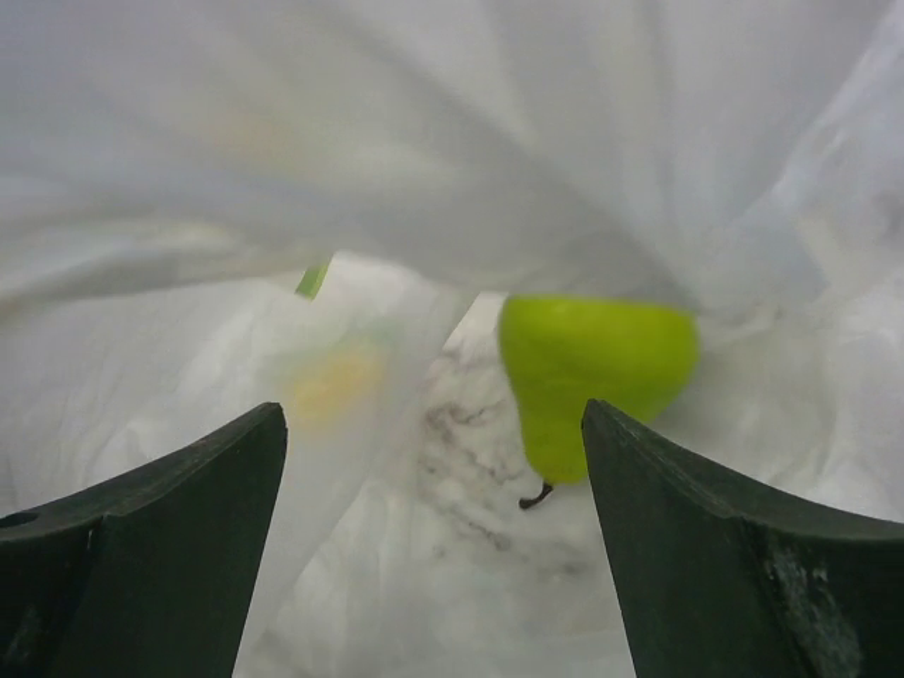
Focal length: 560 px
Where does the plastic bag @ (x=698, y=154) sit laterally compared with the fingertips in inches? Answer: right: 4.7
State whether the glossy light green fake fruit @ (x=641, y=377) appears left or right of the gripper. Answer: right
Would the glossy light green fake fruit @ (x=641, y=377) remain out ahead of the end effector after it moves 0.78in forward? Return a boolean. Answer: true
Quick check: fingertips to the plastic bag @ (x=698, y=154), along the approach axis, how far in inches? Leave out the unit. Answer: 5.9
